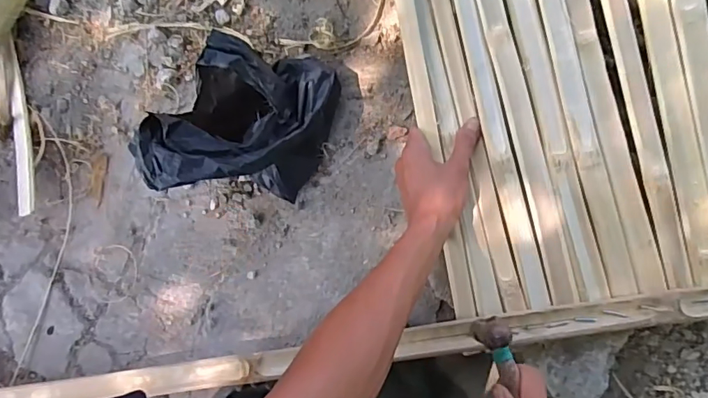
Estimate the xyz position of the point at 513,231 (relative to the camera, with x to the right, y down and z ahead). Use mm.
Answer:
(178, 36, 560)

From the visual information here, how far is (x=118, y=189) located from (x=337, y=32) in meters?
0.364

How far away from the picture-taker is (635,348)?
60.4cm

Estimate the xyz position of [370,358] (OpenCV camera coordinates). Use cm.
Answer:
(1.2, 12.0, 37.0)

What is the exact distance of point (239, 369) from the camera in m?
0.574

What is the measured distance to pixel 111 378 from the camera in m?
0.596

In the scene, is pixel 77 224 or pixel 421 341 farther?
pixel 77 224

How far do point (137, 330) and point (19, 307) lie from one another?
176 millimetres

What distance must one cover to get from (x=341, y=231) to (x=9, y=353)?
0.488 metres

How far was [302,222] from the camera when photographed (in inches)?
25.19

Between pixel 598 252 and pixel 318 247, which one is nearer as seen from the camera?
pixel 598 252

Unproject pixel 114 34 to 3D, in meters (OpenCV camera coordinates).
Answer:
(-0.324, -0.222, 0.672)

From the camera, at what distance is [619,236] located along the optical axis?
547 millimetres

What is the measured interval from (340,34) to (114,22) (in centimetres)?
30.7

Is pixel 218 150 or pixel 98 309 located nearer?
pixel 218 150

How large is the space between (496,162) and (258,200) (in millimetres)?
303

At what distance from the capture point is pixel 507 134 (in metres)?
0.560

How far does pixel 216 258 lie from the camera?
65.0cm

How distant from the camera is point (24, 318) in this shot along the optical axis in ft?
2.165

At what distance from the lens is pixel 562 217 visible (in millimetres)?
553

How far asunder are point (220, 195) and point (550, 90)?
421 mm
